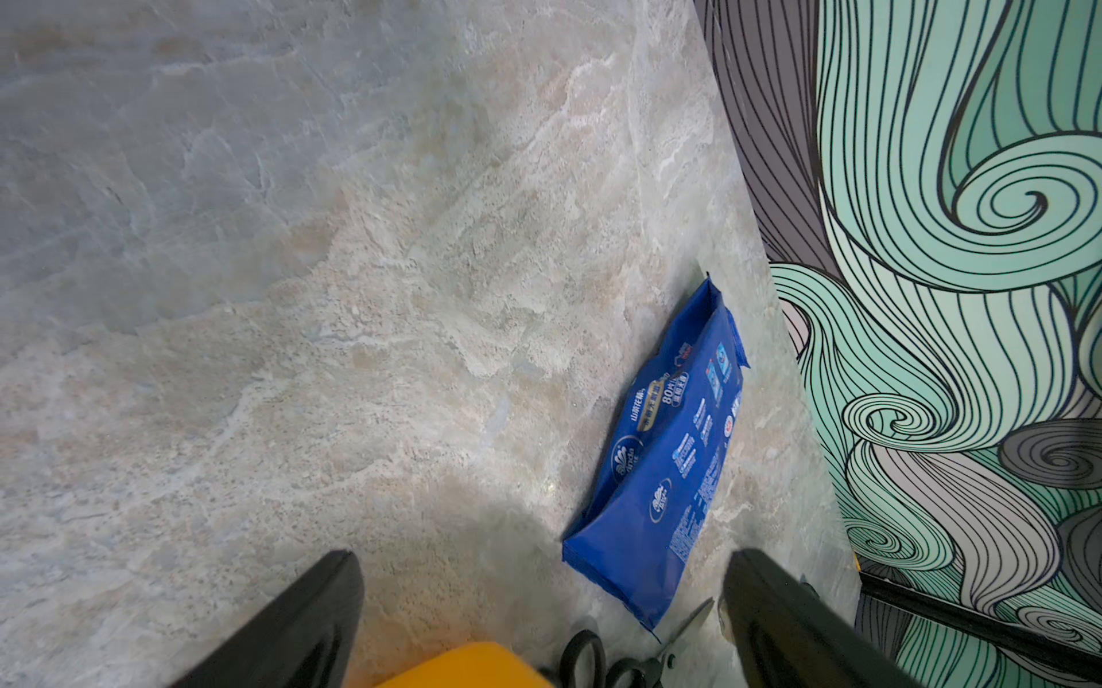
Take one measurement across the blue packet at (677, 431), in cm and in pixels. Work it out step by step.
True span ≈ 20.6 cm
Opposite edges: (608, 591), (729, 313)
Span in the image = √((729 - 608)² + (591 - 313)²) = 303 px
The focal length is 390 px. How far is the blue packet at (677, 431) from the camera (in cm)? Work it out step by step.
Distance = focal length × true span / span in the image = 390 × 20.6 / 303 = 26.5 cm
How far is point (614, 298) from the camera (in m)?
0.266
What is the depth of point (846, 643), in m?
0.065
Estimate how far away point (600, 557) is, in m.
0.235
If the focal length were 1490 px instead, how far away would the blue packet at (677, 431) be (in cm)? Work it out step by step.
Distance = focal length × true span / span in the image = 1490 × 20.6 / 303 = 101.3 cm
